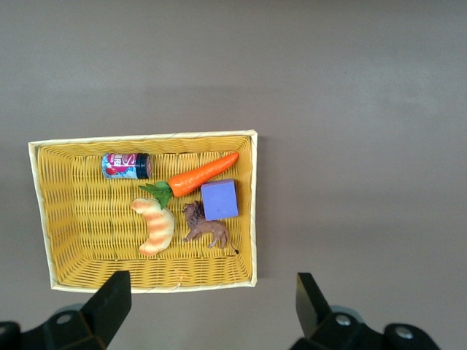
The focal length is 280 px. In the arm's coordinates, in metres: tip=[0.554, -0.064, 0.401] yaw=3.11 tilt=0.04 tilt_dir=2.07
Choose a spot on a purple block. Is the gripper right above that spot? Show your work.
Purple block: pixel (220, 197)
Where the gripper would land: (223, 180)
Offset right in the picture ≈ -0.007 m
Offset up in the picture ≈ -0.027 m
Picture right, in the arm's axes = (cos(yaw), sin(yaw)) = (cos(3.11), sin(3.11)) = (-1.000, 0.032)
Picture up, in the arm's axes = (-sin(yaw), cos(yaw)) = (-0.032, -1.000)
Move = offset right · picture right + offset up · picture up = -0.007 · (-1.000, 0.032) + (-0.027) · (-0.032, -1.000) = (0.008, 0.027) m
New position = tip + move = (0.554, -0.064) + (0.008, 0.027) = (0.562, -0.037) m
Distance to move = √(0.008² + 0.027²) = 0.028 m
Lined up (within 0.02 m)? 0.028 ≥ 0.02, so no
